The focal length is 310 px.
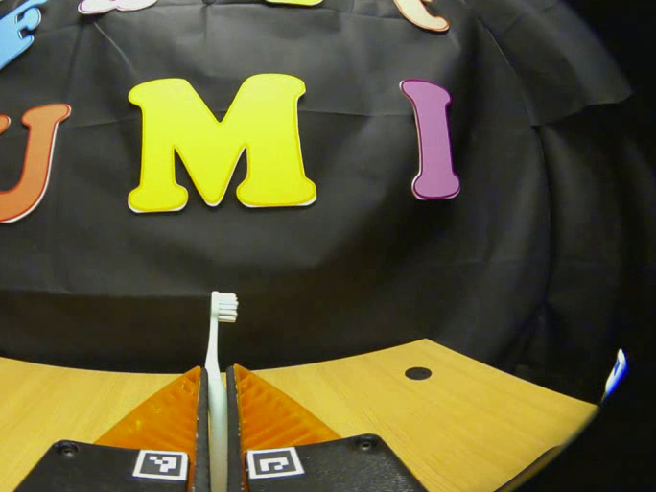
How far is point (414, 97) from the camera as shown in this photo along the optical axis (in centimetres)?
60.0

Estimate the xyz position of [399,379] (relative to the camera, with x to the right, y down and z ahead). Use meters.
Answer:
(0.149, 0.264, 0.502)

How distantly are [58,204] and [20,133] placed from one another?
0.218m

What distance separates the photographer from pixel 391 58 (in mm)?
609

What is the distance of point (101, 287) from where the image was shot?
392 mm

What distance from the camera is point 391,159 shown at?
0.594 metres

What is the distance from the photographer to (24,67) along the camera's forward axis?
309mm

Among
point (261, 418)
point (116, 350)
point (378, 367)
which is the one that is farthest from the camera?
point (378, 367)

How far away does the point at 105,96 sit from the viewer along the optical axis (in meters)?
0.406

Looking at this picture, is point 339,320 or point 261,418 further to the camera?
point 339,320

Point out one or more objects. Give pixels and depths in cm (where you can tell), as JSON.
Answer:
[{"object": "white toothbrush", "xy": [220, 312]}, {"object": "desktop", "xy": [12, 413], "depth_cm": 18.3}]

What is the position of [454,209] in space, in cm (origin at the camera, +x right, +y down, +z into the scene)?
(29.4, -8.7, 65.4)

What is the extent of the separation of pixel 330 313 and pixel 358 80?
0.550 m

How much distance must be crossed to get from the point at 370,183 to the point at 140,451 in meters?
0.578

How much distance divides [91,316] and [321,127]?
0.582m

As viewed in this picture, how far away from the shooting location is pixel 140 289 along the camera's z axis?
421mm

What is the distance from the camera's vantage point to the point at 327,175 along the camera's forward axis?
21.97 inches

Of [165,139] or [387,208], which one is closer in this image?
[165,139]
